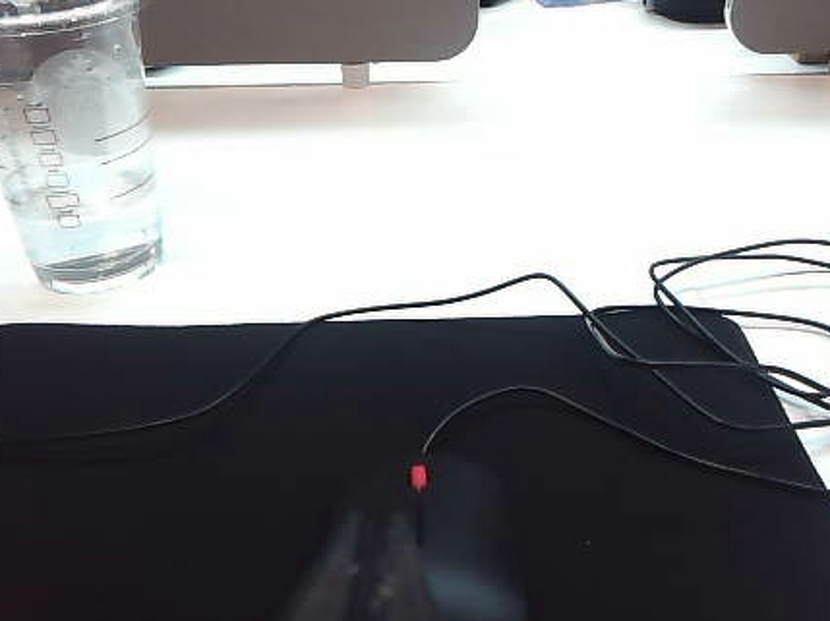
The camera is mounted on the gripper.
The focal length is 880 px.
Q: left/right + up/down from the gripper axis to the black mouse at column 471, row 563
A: Right by 0.9 centimeters, then down by 15.7 centimeters.
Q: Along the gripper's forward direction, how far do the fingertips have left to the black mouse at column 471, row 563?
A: 11.6 centimeters.
